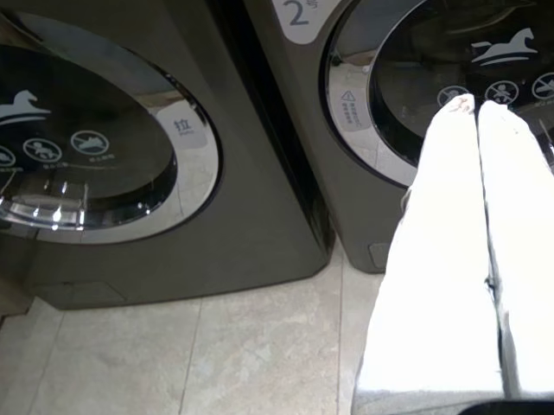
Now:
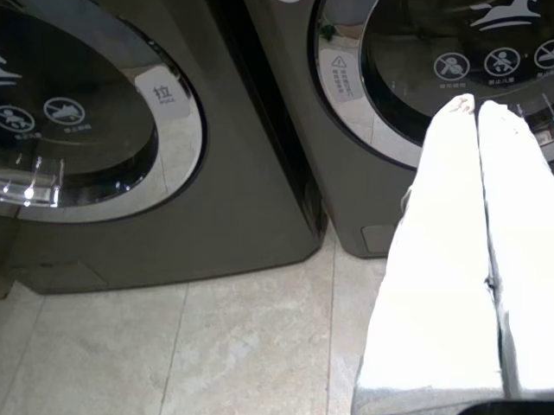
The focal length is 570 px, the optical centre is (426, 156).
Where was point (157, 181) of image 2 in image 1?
[173, 203]
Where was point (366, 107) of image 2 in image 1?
[373, 135]
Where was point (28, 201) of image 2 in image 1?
[56, 224]
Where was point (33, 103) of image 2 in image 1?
[61, 135]
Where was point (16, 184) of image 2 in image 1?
[45, 209]
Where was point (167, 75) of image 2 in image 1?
[187, 110]
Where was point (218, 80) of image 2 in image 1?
[234, 113]
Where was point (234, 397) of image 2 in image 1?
[248, 408]
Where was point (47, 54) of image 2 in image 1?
[75, 91]
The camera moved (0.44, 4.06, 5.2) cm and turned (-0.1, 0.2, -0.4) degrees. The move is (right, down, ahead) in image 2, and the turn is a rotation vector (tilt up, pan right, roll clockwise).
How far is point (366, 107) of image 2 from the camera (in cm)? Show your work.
Match in image 1: (373, 135)
Lens distortion: small
Corrected for the turn = (373, 135) rotated by (0.1, -0.2, 0.4) degrees = (371, 134)
Disparity in y = 134 − 107 = 27 px
Pixels from centre = 134 − 156 = -22 px
Depth = (focal length × move down − pixels from centre × move ahead) / disparity = (570 × 4.06 − (-22) × 5.2) / 27 = (2314.2 − (-114.4)) / 27 = 2428.6 / 27 = 89.9 cm
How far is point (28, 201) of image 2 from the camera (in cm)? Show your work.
Match in image 1: (56, 224)
Lens distortion: too large to triangulate
Depth ≈ 97.3 cm
